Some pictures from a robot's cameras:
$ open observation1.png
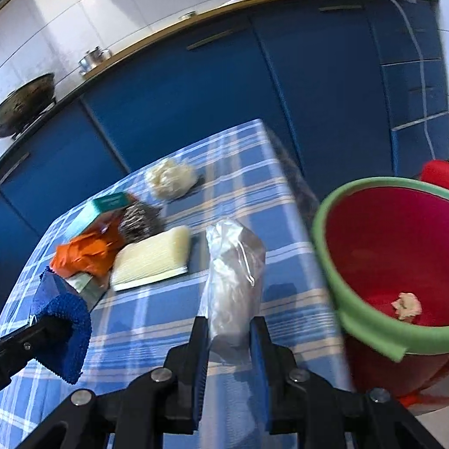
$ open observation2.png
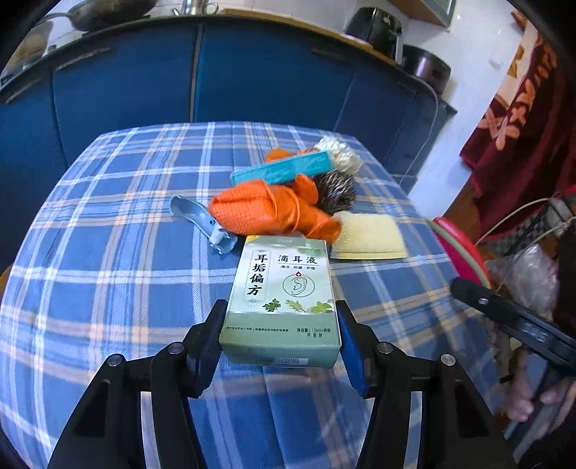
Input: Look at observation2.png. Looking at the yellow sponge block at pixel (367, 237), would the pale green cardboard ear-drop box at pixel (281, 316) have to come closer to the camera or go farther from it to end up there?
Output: Farther
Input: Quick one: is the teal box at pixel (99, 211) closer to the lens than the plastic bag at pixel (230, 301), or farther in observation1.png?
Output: Farther
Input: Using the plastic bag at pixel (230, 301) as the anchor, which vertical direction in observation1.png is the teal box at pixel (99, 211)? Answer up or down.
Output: Up
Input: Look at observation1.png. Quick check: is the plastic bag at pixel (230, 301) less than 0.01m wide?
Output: No
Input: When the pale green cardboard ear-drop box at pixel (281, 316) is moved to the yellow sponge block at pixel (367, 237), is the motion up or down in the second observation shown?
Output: Up
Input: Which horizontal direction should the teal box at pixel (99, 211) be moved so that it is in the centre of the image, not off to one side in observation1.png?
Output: Right
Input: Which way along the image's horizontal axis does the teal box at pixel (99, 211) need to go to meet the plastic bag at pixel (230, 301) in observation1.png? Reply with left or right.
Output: Right
